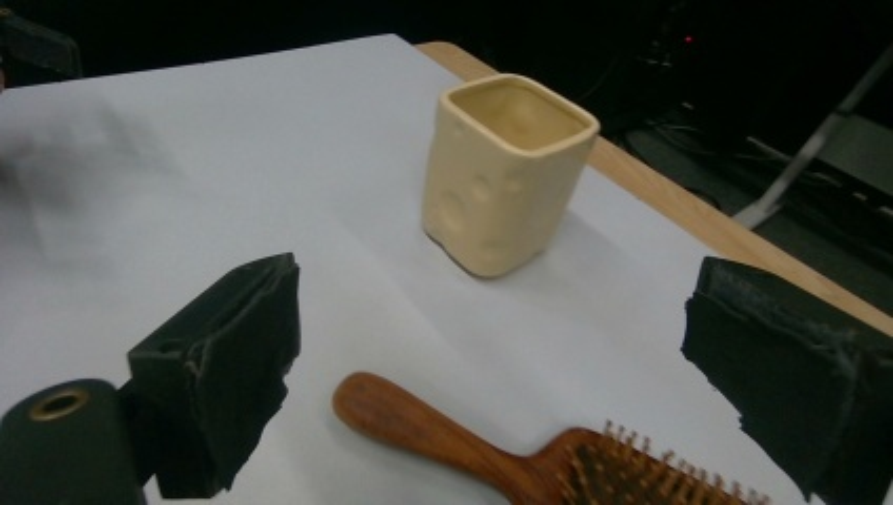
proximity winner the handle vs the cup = handle
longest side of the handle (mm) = 104
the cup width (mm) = 98
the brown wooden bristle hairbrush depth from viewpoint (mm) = 223
